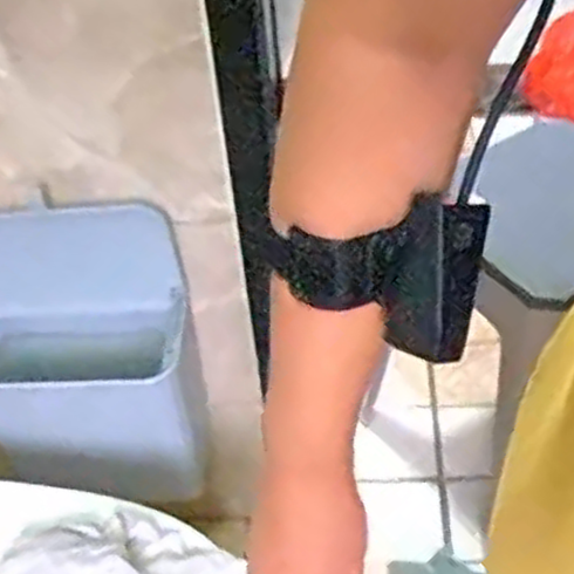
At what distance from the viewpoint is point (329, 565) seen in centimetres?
46.8

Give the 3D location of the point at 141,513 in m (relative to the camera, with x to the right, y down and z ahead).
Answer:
(-0.143, 0.222, 0.839)

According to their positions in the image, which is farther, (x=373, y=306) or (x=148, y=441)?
(x=148, y=441)

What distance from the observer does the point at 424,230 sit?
15.67 inches

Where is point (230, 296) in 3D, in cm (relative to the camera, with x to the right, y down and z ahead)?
(-6.5, 1.3, 101.1)

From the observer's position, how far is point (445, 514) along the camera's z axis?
50.78 inches

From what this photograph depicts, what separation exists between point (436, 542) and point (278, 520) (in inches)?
33.38

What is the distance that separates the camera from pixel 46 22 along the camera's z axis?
84.5 cm

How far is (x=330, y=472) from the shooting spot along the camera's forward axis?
452mm

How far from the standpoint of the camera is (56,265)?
3.145ft

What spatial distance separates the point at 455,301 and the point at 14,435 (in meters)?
0.742

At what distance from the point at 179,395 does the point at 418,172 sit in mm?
736

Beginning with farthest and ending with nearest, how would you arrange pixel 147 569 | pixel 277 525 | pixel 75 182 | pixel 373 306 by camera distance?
pixel 75 182 > pixel 147 569 > pixel 277 525 > pixel 373 306

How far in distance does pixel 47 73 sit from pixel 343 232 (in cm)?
57.8

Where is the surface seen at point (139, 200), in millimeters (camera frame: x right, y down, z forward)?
(-159, -91, 963)

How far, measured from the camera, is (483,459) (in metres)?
1.361

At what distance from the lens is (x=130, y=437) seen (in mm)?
1081

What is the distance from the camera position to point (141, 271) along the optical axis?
38.87 inches

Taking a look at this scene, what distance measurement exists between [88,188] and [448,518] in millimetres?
725

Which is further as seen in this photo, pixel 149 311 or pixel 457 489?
pixel 457 489

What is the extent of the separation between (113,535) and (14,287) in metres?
0.313

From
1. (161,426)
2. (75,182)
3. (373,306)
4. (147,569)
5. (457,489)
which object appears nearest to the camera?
(373,306)

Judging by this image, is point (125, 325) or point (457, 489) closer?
point (125, 325)
